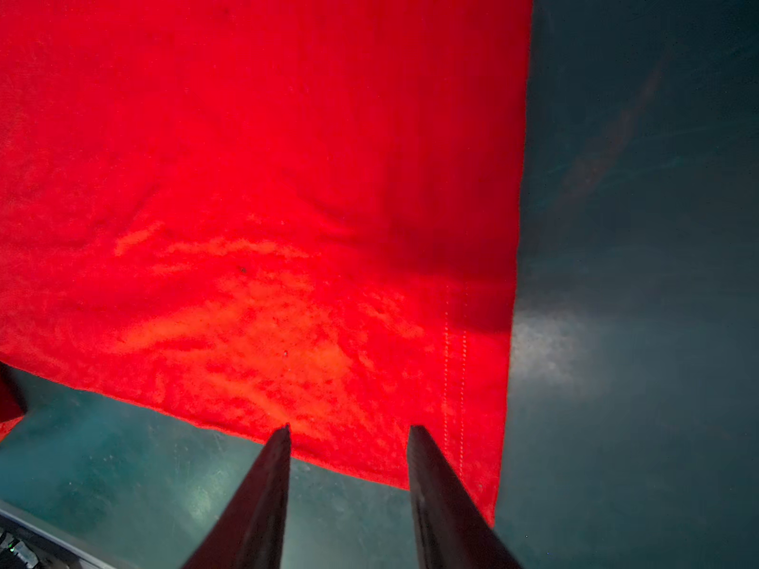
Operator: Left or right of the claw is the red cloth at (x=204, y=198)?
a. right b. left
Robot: b.
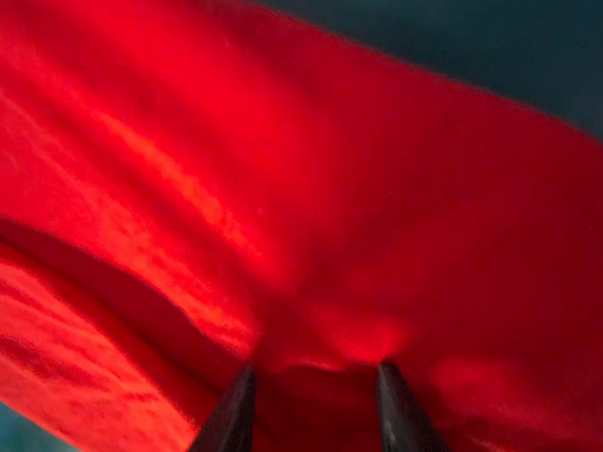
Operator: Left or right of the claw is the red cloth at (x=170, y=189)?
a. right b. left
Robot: b.
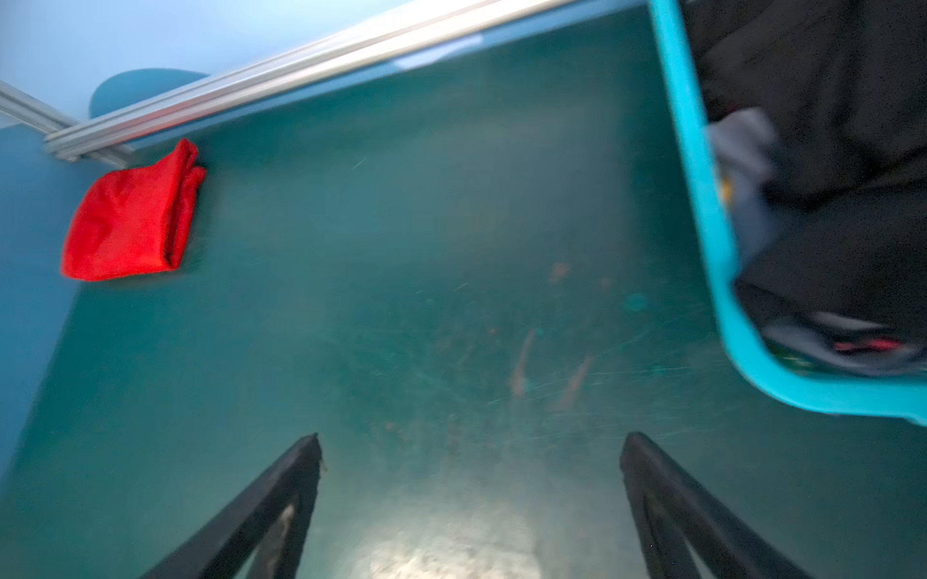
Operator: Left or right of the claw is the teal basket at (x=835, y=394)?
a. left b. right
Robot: b.
